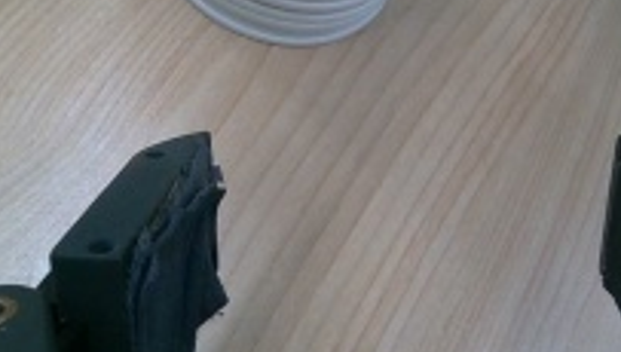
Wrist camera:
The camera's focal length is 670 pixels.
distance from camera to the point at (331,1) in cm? 17.6 cm
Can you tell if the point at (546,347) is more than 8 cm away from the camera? yes
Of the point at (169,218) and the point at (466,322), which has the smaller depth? the point at (169,218)
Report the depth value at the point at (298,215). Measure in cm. 16.9 cm
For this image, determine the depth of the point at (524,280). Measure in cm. 17.6 cm
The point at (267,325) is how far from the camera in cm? 15.6 cm
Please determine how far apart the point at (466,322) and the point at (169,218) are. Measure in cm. 10.7 cm
